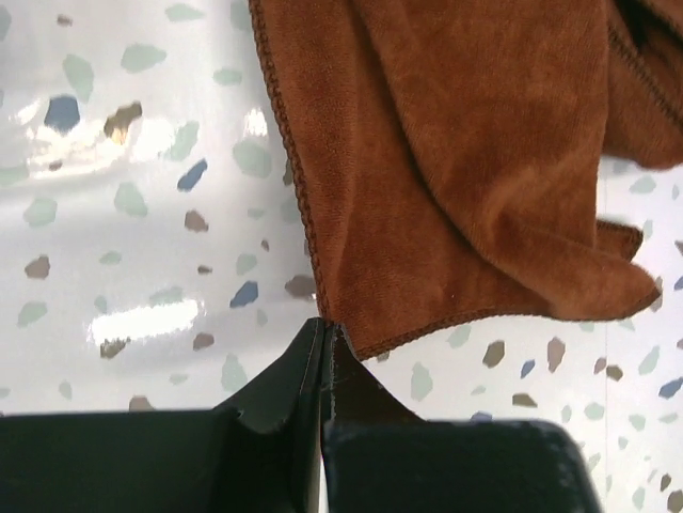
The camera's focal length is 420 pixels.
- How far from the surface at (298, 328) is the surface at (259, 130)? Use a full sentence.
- The 3D distance between the surface at (259, 130) and the surface at (298, 328) comes to 9.3 cm.
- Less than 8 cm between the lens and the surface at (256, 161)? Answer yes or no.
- No
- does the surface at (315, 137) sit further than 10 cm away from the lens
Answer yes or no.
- Yes
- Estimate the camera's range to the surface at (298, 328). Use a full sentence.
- The camera sees the surface at (298, 328) at a depth of 20.3 cm.
